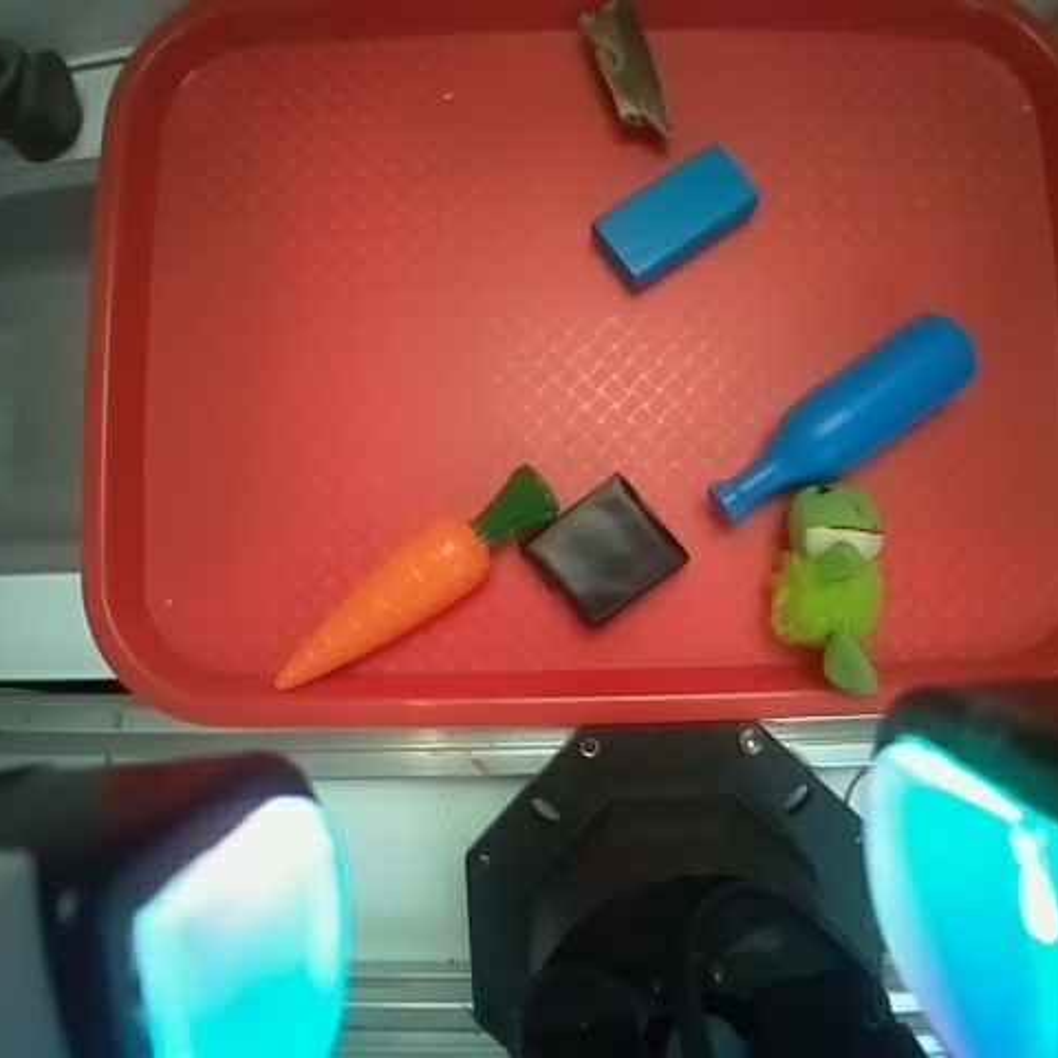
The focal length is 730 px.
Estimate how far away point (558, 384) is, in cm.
28.7
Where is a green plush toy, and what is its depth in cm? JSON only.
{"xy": [829, 578], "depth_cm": 25.0}
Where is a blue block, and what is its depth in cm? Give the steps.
Position in the image: (675, 214)
Opposite edges: (610, 260), (744, 170)
Apparent span = √((744 − 610)² + (260 − 170)²) = 161 px
True span ≈ 6.4 cm
Depth = focal length × true span ÷ apparent span = 730 × 6.4 ÷ 161 = 29.0 cm
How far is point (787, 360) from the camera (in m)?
0.288
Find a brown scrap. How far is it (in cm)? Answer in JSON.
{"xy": [629, 67], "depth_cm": 28.4}
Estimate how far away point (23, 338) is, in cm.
29.8
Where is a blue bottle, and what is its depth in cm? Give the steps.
Position in the image: (847, 417)
Opposite edges: (721, 510), (966, 334)
Apparent span = √((966 − 721)² + (510 − 334)²) = 302 px
True span ≈ 11.3 cm
Depth = focal length × true span ÷ apparent span = 730 × 11.3 ÷ 302 = 27.3 cm
